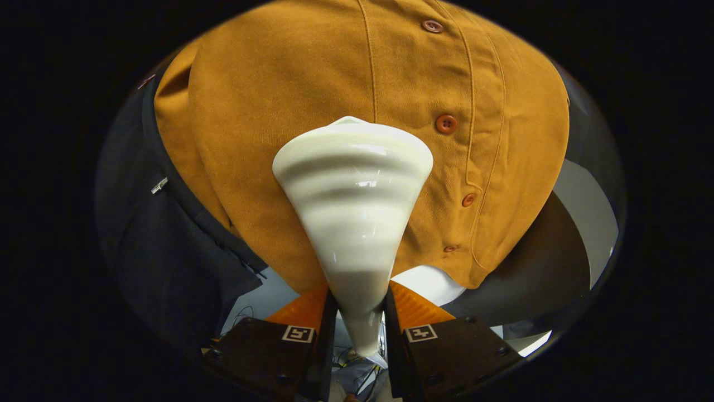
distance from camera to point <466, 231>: 17 cm
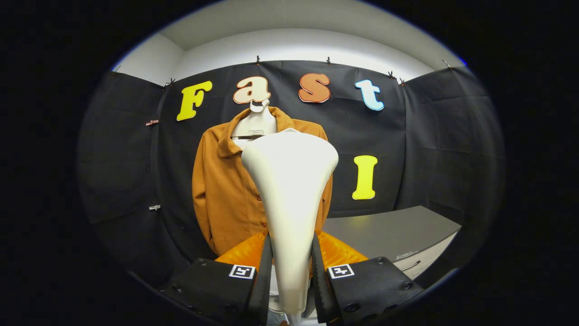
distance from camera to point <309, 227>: 11 cm
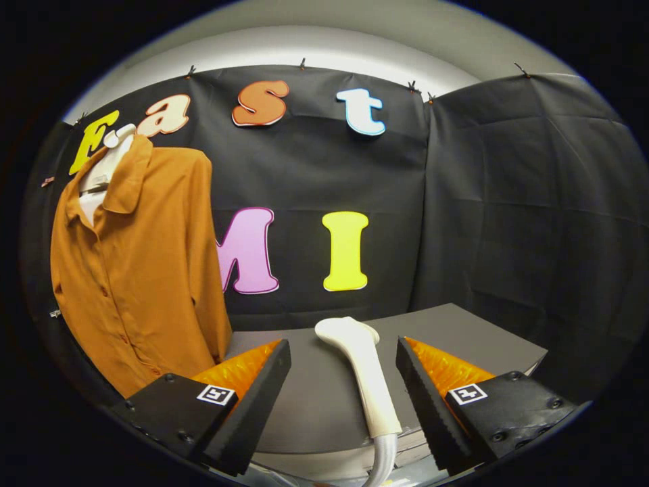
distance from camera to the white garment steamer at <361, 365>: 24 cm
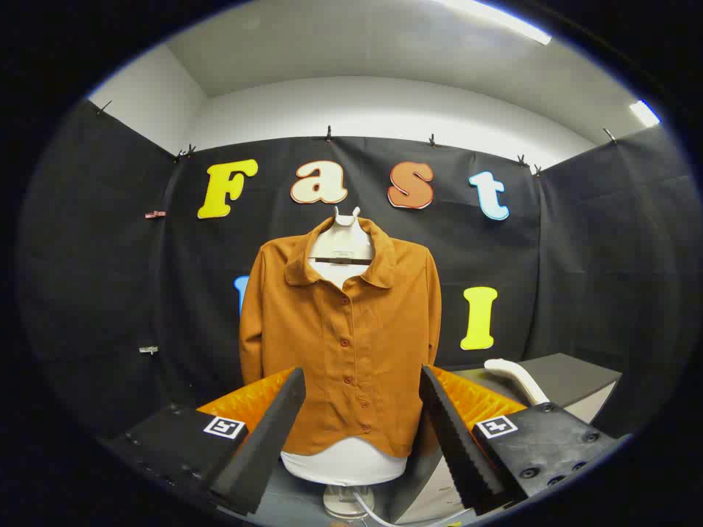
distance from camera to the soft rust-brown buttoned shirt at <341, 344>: 45 cm
